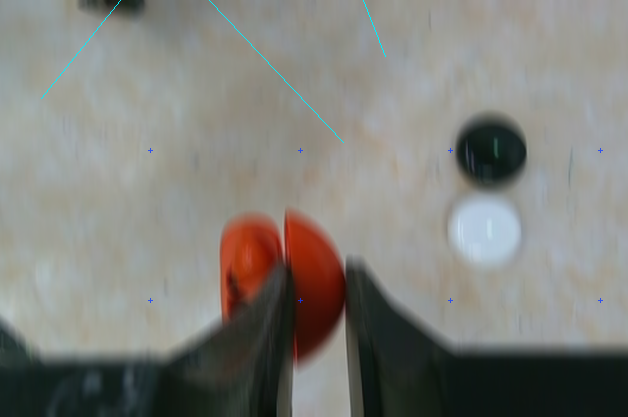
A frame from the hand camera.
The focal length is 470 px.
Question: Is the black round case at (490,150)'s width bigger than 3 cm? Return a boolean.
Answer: True

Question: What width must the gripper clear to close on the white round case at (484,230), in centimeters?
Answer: 4.8

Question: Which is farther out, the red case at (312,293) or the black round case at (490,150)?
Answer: black round case

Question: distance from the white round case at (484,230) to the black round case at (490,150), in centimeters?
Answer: 5.5

